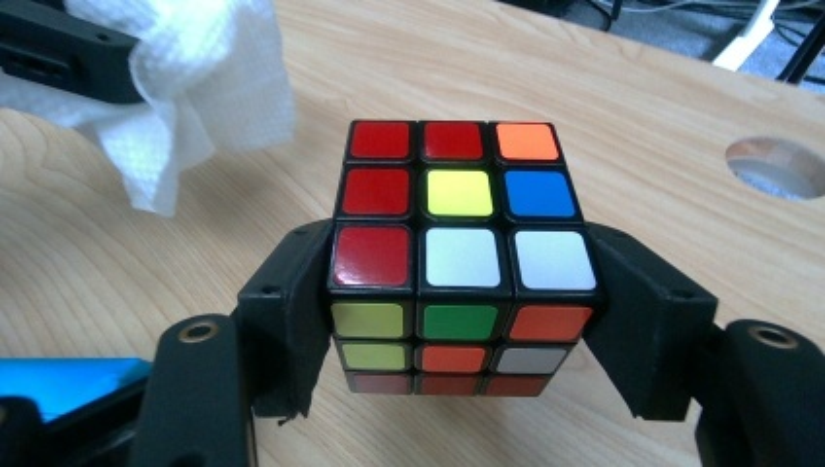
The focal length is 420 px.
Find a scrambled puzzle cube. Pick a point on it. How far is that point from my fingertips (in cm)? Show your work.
Where the fingertips would meet: at (445, 257), depth ≈ 11.2 cm
Scrambled puzzle cube: at (458, 253), depth ≈ 7.7 cm
Forward = object depth - fingertip depth = 7.7 - 11.2 = -3.5 cm
Right of the fingertips ≈ 0.0 cm
Down from the fingertips ≈ -0.3 cm
Distance = √(forward² + right² + down²) = √((-3.5)² + 0.0² + (-0.3)²) = 3.5 cm
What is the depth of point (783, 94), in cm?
26.6
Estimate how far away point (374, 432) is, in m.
0.158
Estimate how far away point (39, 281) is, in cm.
21.6
